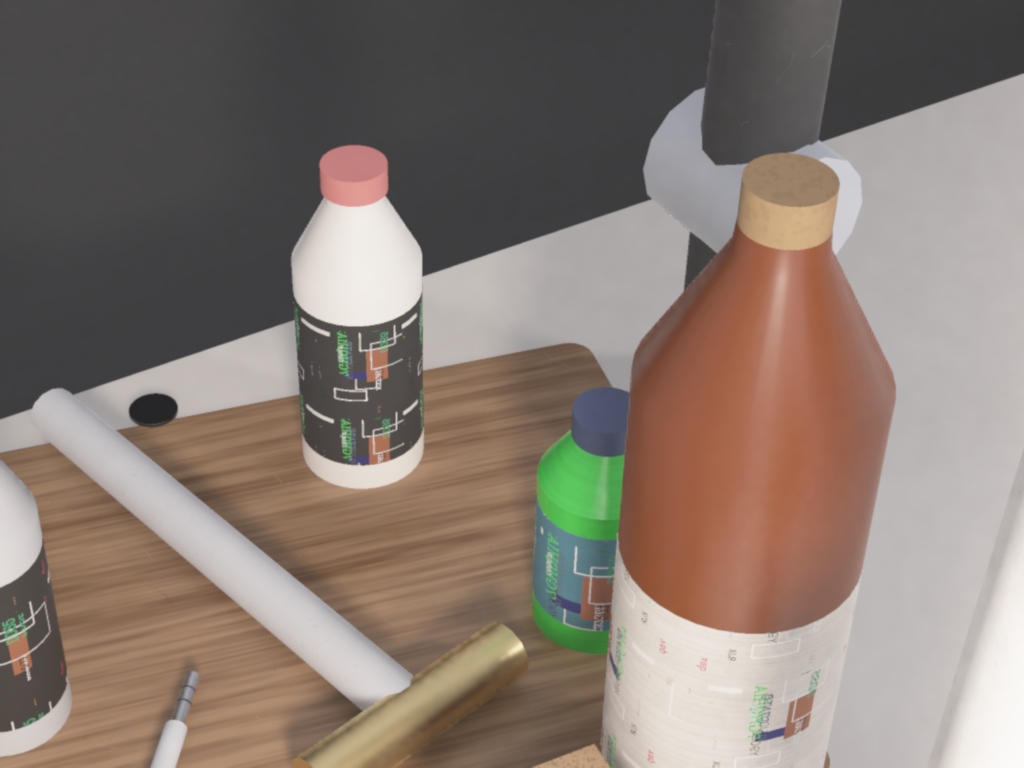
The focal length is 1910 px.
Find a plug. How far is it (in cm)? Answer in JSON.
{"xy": [176, 725], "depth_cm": 80.2}
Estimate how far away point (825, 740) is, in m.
0.72
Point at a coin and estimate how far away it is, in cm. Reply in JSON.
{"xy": [153, 410], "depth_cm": 96.9}
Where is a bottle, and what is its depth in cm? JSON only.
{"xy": [580, 523], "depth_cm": 80.3}
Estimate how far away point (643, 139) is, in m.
1.54
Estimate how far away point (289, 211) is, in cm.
139.0
